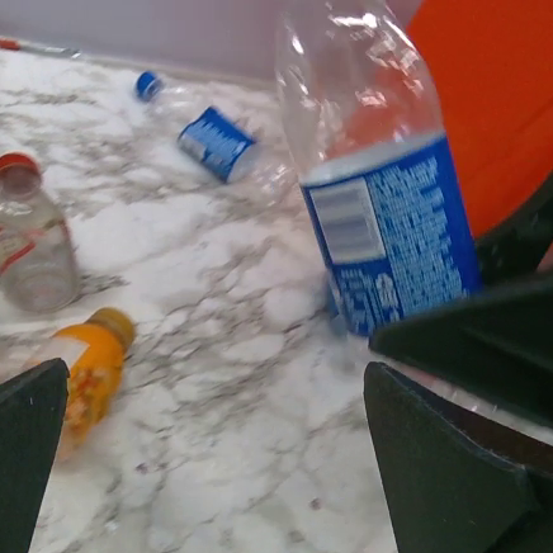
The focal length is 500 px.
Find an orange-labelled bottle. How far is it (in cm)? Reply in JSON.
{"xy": [94, 348], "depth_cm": 34.8}
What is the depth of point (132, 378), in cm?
41.3
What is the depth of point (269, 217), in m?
0.595
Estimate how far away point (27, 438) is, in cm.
12.1
